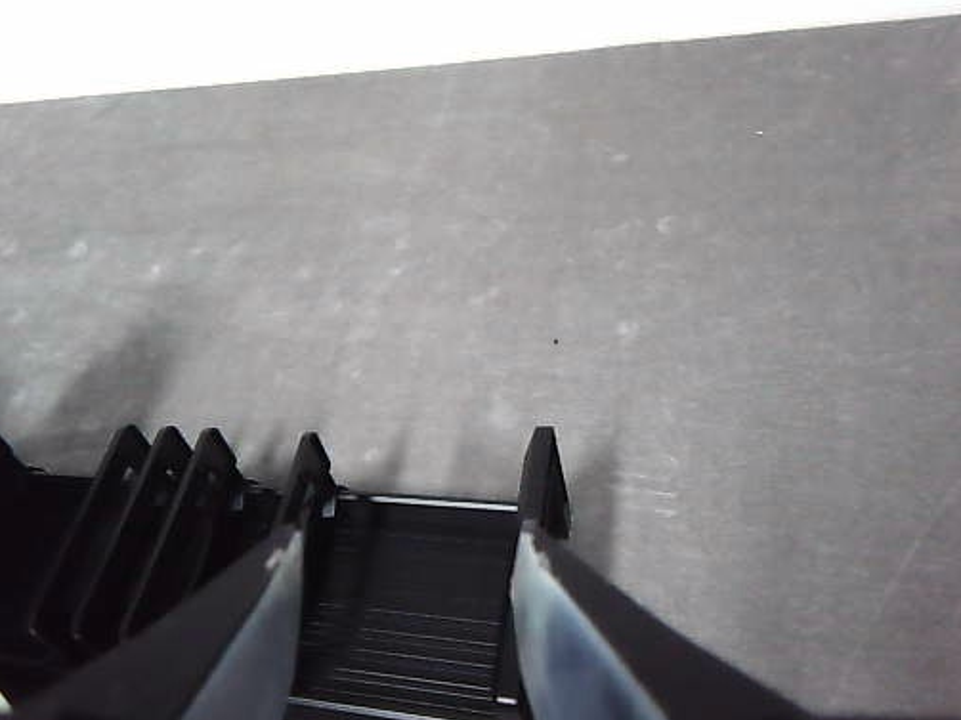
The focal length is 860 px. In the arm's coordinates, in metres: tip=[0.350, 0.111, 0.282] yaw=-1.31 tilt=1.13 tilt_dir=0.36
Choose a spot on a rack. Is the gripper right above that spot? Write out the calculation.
Rack: at (396, 615)
Spot straight below the gripper: below the image
Error right in the image ≈ -0.057 m
Error up in the image ≈ 0.132 m
Image right, in the arm's axes = (cos(yaw), sin(yaw)) = (cos(-1.31), sin(-1.31)) = (0.258, -0.966)
Image up, in the arm's axes = (-sin(yaw), cos(yaw)) = (0.966, 0.258)
Move = error right · image right + error up · image up = -0.057 · (0.258, -0.966) + 0.132 · (0.966, 0.258) = (0.113, 0.089) m
Target = tip + move = (0.350, 0.111) + (0.113, 0.089) = (0.463, 0.200) m
Length of the move = √(0.113² + 0.089²) = 0.144 m
Lined up (within 0.02 m)? 0.144 ≥ 0.02, so no
